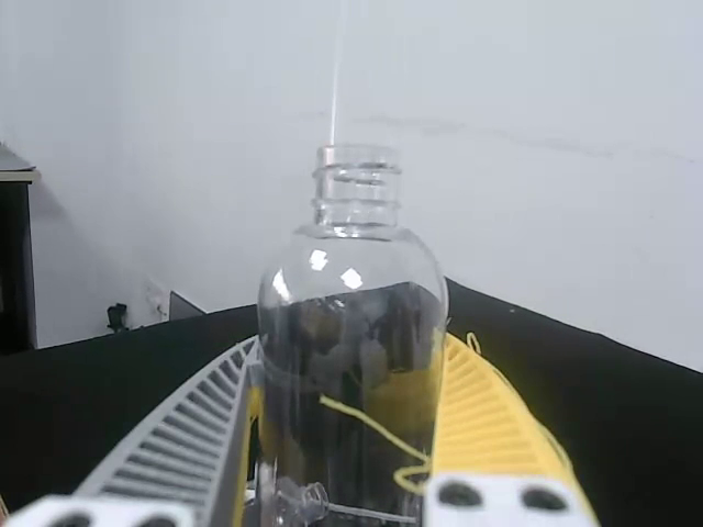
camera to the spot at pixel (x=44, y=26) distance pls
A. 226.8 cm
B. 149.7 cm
B.
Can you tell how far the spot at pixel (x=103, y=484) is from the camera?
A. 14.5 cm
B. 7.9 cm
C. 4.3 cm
B.
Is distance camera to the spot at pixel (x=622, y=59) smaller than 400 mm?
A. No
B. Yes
A.
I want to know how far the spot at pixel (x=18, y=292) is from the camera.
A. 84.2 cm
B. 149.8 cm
B.
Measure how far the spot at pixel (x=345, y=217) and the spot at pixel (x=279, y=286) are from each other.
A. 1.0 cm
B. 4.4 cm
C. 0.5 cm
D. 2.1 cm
D.
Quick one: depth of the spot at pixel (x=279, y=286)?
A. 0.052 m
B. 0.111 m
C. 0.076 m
B.
